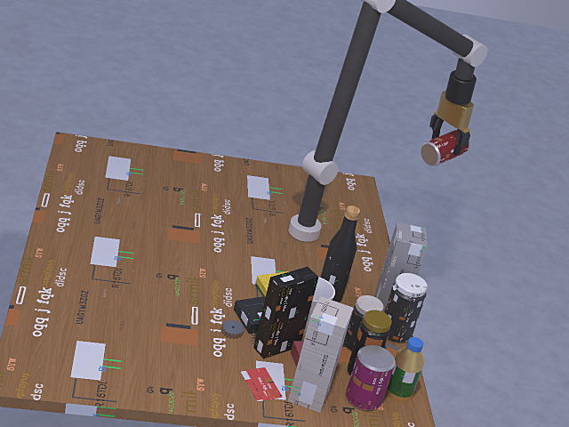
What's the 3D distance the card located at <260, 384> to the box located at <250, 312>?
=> 0.19 meters or so.
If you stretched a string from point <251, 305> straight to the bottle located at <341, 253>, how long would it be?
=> Just about 0.22 meters.
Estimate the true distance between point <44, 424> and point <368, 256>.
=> approx 1.16 meters
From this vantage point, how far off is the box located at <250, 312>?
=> It's 2.13 meters away.
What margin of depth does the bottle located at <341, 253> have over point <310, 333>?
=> About 0.31 meters further away.
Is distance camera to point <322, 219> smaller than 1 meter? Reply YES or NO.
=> NO
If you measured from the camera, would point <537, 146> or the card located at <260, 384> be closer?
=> It's the card located at <260, 384>.
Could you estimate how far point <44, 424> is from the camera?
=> I'd estimate 2.97 meters.
